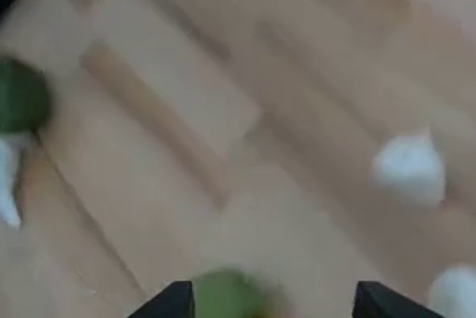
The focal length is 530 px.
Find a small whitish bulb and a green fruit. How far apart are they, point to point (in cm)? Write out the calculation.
Small whitish bulb: at (407, 163), depth ≈ 24.1 cm
Green fruit: at (12, 91), depth ≈ 39.2 cm
Gap across the image ≈ 25.5 cm
Depth gap = 39.2 - 24.1 = 15.1 cm
Total distance = √(gap across the image² + depth gap²) = √(25.5² + 15.1²) = 29.6 cm
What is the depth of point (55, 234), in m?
0.383
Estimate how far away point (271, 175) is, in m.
0.305
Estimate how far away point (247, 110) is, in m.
0.325
